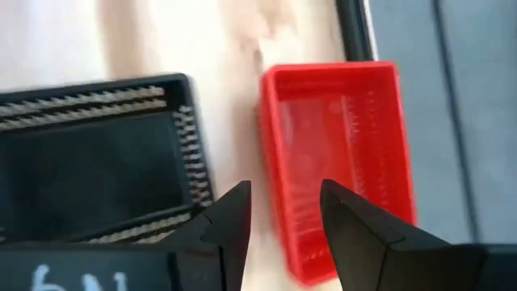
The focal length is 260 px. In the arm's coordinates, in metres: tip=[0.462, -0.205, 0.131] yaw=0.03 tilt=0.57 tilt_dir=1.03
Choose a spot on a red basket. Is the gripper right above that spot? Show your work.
Red basket: pixel (338, 162)
Spot straight below the gripper: (221, 183)
Gap right in the picture ≈ 0.119 m
Gap up in the picture ≈ 0.021 m
Picture right, in the arm's axes = (cos(yaw), sin(yaw)) = (cos(0.03), sin(0.03)) = (1.000, 0.030)
Picture up, in the arm's axes = (-sin(yaw), cos(yaw)) = (-0.030, 1.000)
Move = gap right * picture right + gap up * picture up = 0.119 * (1.000, 0.030) + 0.021 * (-0.030, 1.000) = (0.118, 0.025) m
New position = tip + move = (0.462, -0.205) + (0.118, 0.025) = (0.580, -0.180) m
Length of the move = sqrt(0.118^2 + 0.025^2) = 0.121 m
Lined up (within 0.02 m)? 0.121 >= 0.02, so no
